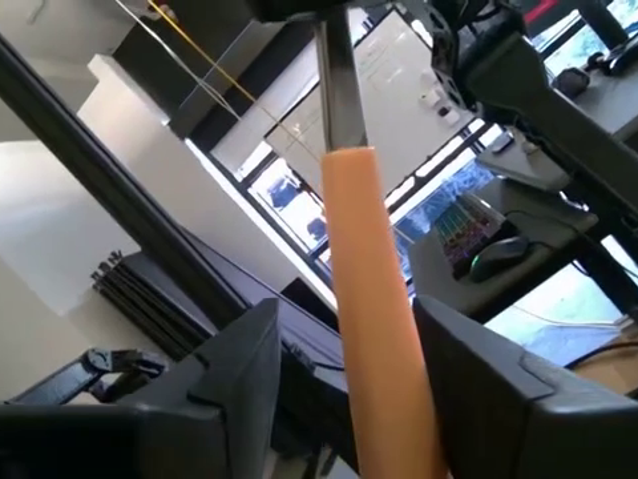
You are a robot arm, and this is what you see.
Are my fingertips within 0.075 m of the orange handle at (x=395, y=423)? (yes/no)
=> Yes
